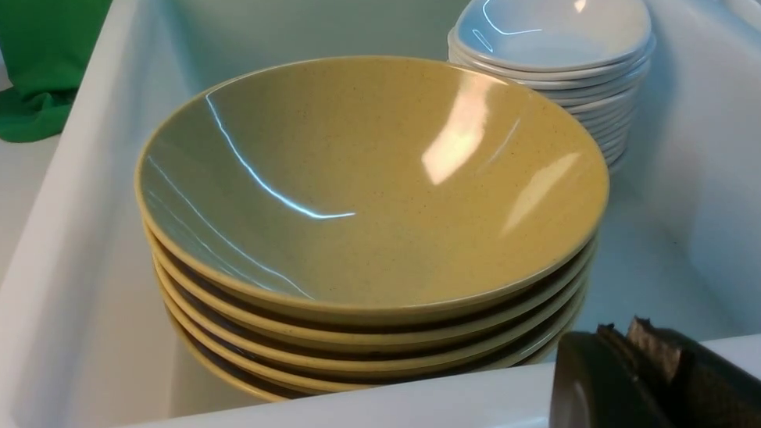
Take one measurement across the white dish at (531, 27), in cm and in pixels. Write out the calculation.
Actual size: about 12.7 cm
Edge pixels: (456, 26), (650, 30)
Size in the image = sqrt((650 - 456)^2 + (30 - 26)^2) = 194 px
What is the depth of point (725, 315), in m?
0.43
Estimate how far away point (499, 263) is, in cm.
36.4
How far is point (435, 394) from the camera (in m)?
0.21
